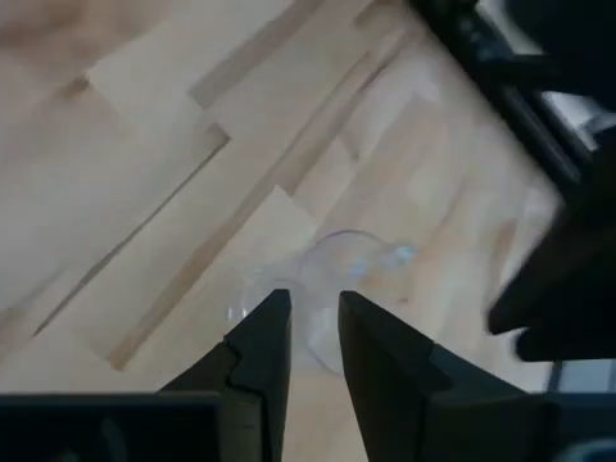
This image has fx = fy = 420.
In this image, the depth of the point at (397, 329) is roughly 8.2 cm.
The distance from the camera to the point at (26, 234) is 19.8 cm.
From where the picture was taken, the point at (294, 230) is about 29.0 cm away.
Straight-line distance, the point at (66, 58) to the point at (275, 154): 14.2 cm.
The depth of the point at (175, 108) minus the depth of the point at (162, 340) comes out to 3.8 cm.
